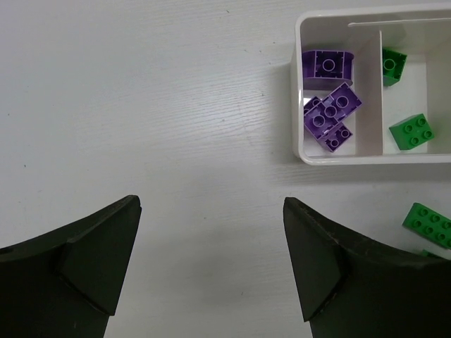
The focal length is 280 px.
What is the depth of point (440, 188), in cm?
33.8
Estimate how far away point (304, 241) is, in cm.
11.2
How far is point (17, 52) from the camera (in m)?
0.354
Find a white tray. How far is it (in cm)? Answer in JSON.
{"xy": [416, 31], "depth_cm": 28.1}
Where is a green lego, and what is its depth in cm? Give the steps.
Position in the image: (412, 132)
Edge pixels: (405, 119), (418, 145)
Size in the image = √((418 − 405)² + (145 − 119)²) = 29 px
Real size ≈ 3.3 cm
Depth = focal length × real size / size in the image = 280 × 3.3 / 29 = 31.9 cm
